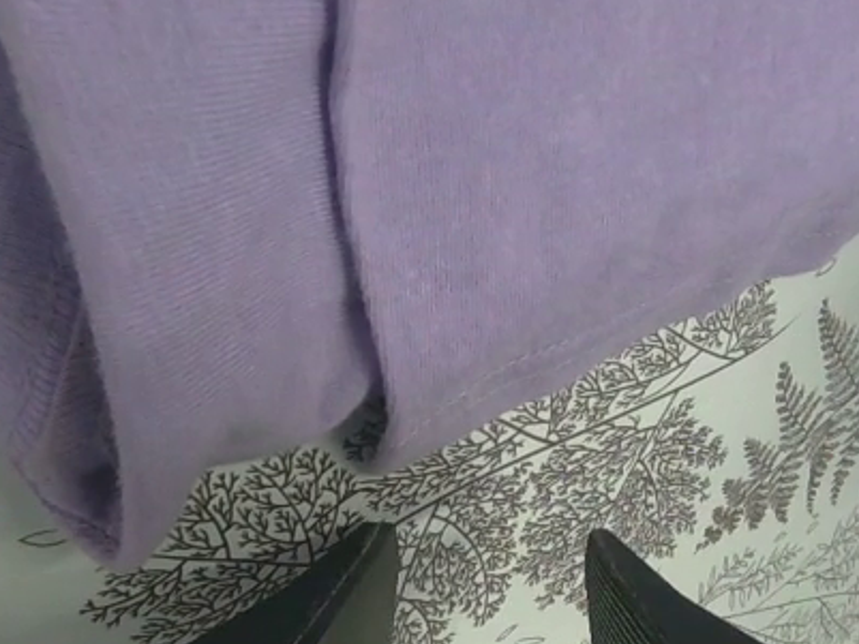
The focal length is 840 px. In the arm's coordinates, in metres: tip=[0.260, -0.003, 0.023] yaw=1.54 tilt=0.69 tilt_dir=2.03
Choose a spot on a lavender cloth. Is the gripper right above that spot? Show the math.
Lavender cloth: pixel (262, 174)
Where the gripper would land: (442, 508)
Gap right in the picture ≈ -0.033 m
Gap up in the picture ≈ 0.072 m
Picture right, in the arm's axes = (cos(yaw), sin(yaw)) = (cos(1.54), sin(1.54)) = (0.031, 1.000)
Picture up, in the arm's axes = (-sin(yaw), cos(yaw)) = (-1.000, 0.031)
Move = gap right × picture right + gap up × picture up = -0.033 × (0.031, 1.000) + 0.072 × (-1.000, 0.031) = (-0.073, -0.031) m
New position = tip + move = (0.260, -0.003) + (-0.073, -0.031) = (0.187, -0.034) m
Distance to move = √((-0.073)² + (-0.031)²) = 0.079 m
Lined up (within 0.02 m)? 0.079 ≥ 0.02, so no
